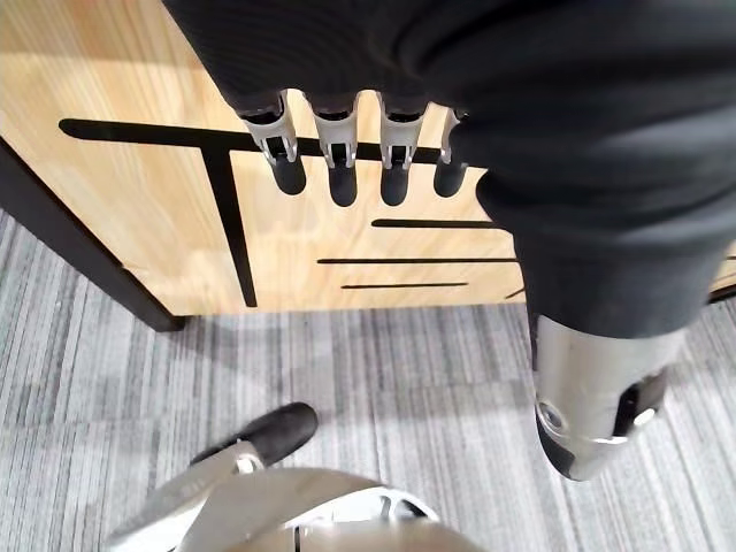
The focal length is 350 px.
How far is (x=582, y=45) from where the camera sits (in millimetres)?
42

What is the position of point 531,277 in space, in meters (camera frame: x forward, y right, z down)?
(0.070, 0.031, -0.002)

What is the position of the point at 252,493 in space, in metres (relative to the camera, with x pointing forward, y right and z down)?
(0.148, -0.054, 0.089)

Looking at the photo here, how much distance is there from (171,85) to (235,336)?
0.541m

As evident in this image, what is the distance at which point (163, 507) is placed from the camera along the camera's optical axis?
9.06 inches

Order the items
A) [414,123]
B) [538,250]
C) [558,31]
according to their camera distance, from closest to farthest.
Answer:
[558,31] → [538,250] → [414,123]

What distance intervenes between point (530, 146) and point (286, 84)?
54mm

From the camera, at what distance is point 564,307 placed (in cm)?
6.6

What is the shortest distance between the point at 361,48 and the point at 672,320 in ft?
0.242

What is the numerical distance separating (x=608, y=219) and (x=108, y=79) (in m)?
0.191

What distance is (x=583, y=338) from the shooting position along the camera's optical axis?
67 millimetres

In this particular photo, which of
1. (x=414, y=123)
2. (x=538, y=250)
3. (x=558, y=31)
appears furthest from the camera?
(x=414, y=123)

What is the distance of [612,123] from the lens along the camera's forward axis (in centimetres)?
4.5

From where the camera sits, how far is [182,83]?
15.1 cm

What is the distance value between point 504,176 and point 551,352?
1.56 inches

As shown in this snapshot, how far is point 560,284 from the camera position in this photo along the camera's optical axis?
6.4 centimetres

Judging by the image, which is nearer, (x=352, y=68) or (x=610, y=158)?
(x=610, y=158)

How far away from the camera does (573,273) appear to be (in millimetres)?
61

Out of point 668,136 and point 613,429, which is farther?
point 613,429

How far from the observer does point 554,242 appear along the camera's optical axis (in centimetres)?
5.8

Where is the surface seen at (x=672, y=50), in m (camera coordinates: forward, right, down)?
(0.039, 0.034, -0.027)

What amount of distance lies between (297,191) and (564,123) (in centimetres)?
11.8
